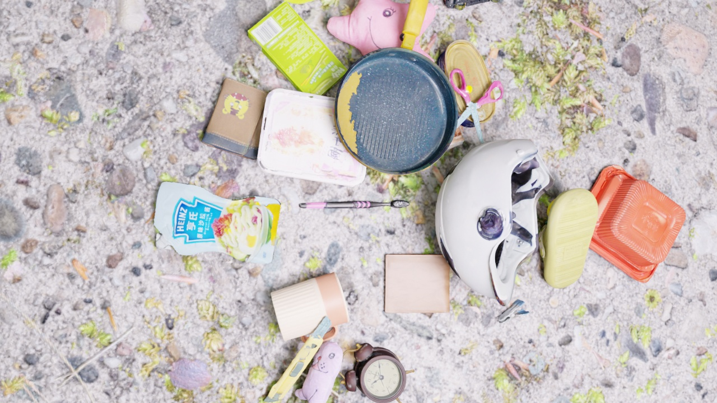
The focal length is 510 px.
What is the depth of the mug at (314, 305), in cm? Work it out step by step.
Opposite edges: (277, 322), (345, 300)
Real span: about 11.4 cm
Span in pixels = sqrt((345 - 277)^2 + (322 - 300)^2) = 71 px
Depth = focal length * real span / span in pixels = 510 * 11.4 / 71 = 81.9 cm
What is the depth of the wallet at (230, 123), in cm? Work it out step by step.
Opposite edges: (250, 85), (228, 151)
Real span: about 11.2 cm
Span in pixels = sqrt((250 - 228)^2 + (151 - 85)^2) = 70 px
Depth = focal length * real span / span in pixels = 510 * 11.2 / 70 = 81.6 cm
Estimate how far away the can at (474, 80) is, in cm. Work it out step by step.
Opposite edges: (451, 42), (486, 121)
Real span: about 15.1 cm
Span in pixels = sqrt((486 - 451)^2 + (121 - 42)^2) = 86 px
Depth = focal length * real span / span in pixels = 510 * 15.1 / 86 = 89.5 cm
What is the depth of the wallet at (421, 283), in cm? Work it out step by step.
Opposite edges: (384, 283), (449, 283)
Real span: about 11.2 cm
Span in pixels = 449 - 384 = 65 px
Depth = focal length * real span / span in pixels = 510 * 11.2 / 65 = 87.9 cm
